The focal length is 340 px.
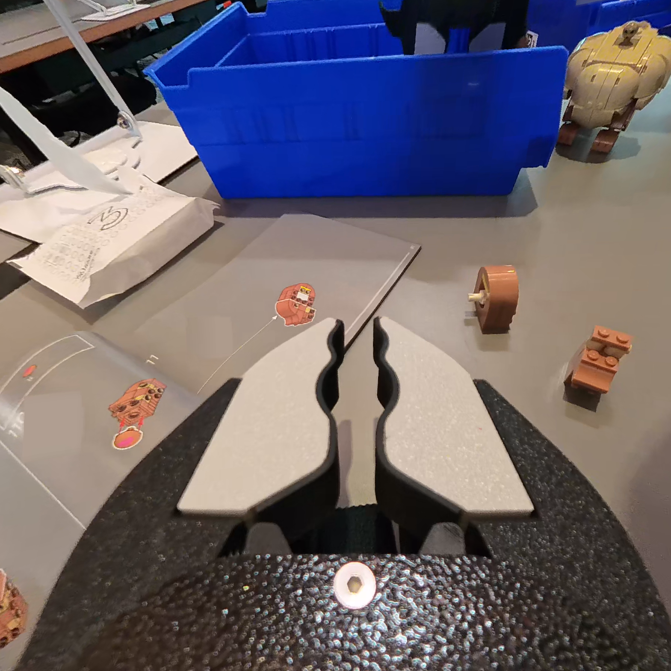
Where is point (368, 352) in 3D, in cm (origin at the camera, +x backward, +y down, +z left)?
(-21.1, 1.1, -2.1)

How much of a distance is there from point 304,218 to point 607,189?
25.8 cm

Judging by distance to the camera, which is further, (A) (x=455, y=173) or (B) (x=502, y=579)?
(A) (x=455, y=173)

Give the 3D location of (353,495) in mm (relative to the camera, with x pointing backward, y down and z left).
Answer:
(-160, 77, -9)

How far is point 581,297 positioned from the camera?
0.703 ft

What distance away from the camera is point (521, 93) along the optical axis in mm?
227

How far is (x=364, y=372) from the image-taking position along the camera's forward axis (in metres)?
0.202

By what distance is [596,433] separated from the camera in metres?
0.160

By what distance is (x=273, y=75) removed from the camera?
0.807 ft

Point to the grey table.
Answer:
[616,251]

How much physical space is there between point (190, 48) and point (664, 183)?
41.2 centimetres

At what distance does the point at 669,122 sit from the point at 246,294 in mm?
450

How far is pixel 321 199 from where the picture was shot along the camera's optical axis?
323 millimetres

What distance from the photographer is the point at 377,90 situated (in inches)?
9.53

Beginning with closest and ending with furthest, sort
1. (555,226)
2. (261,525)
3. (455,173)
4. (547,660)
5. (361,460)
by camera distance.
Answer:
1. (547,660)
2. (261,525)
3. (361,460)
4. (555,226)
5. (455,173)

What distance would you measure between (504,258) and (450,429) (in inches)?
8.27

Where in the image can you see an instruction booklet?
(305, 260)

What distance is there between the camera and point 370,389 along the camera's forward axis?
0.194 meters
